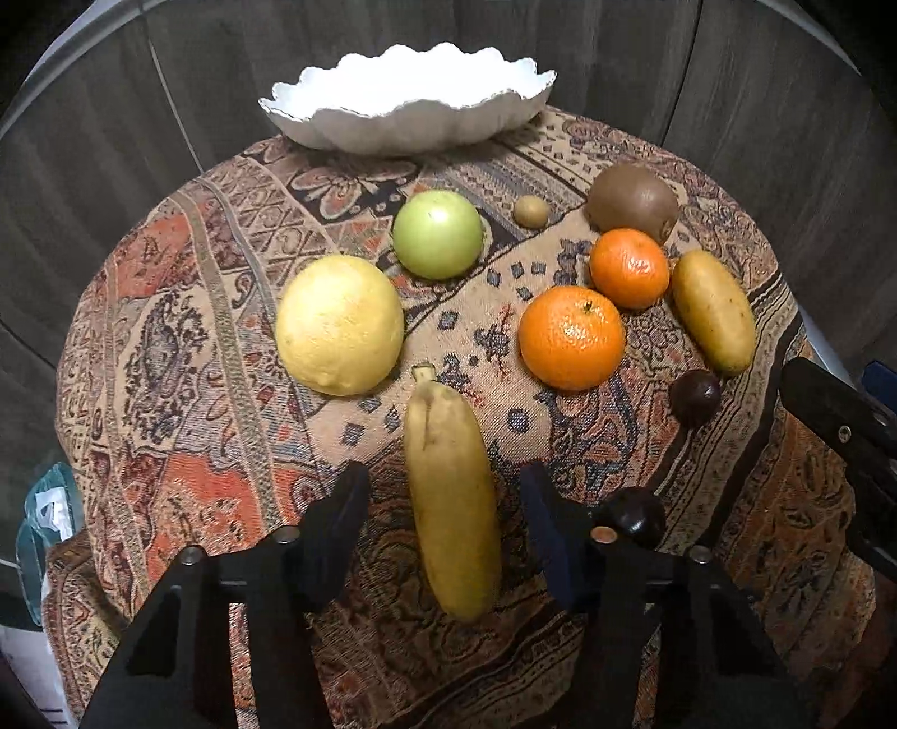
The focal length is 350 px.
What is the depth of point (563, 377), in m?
0.14
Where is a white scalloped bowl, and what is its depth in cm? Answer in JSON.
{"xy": [425, 112], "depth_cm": 17.8}
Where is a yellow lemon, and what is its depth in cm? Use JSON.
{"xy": [341, 320], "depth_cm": 11.9}
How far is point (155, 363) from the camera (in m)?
0.16
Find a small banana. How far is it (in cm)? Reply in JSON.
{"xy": [447, 461], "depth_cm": 11.5}
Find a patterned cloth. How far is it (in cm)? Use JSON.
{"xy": [188, 436], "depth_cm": 13.9}
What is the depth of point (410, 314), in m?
0.17
